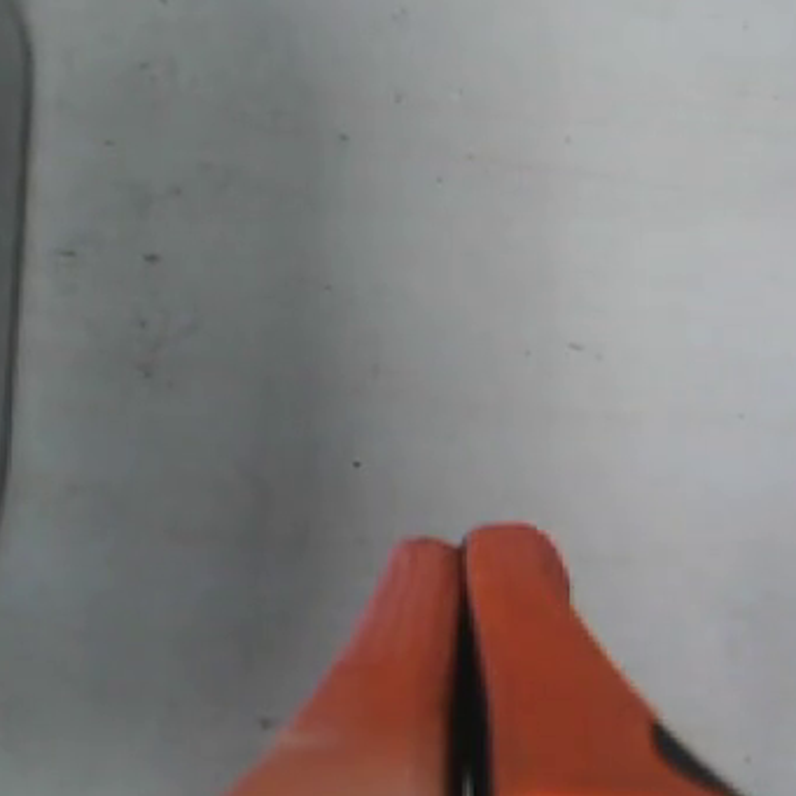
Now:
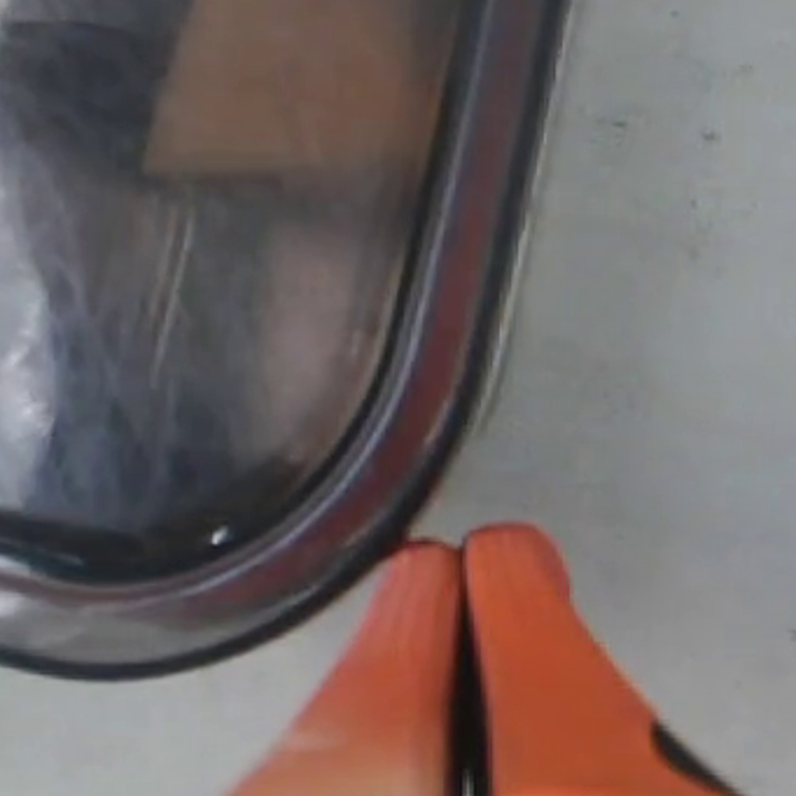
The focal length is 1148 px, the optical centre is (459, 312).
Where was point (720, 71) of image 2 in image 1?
[154, 194]
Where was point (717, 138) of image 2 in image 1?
[158, 259]
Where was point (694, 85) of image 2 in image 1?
[133, 210]
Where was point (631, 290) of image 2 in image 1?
[94, 413]
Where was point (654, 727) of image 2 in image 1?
on the gripper
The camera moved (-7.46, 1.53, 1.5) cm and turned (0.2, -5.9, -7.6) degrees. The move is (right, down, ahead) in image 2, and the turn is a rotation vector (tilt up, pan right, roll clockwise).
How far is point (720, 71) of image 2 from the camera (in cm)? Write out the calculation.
In image 1: (154, 194)
Lens distortion: small
Corrected for the turn = (154, 194) rotated by (-0.2, 5.9, 7.6) degrees = (295, 170)
Shift in x = 295 - 720 = -425 px
Pixels from centre = 295 - 459 = -164 px
Depth = (focal length * move right - pixels from centre * move ahead) / shift = (1148 * (-7.46) - (-164) * 1.5) / (-425) = (-8564.08 - (-246)) / (-425) = -8318.08 / (-425) = 19.6 cm
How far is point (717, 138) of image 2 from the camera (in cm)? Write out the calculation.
In image 1: (158, 259)
Lens distortion: small
Corrected for the turn = (158, 259) rotated by (-0.2, 5.9, 7.6) degrees = (290, 233)
Shift in x = 290 - 717 = -427 px
Pixels from centre = 290 - 459 = -169 px
Depth = (focal length * move right - pixels from centre * move ahead) / shift = (1148 * (-7.46) - (-169) * 1.5) / (-427) = (-8564.08 - (-253.5)) / (-427) = -8310.58 / (-427) = 19.5 cm
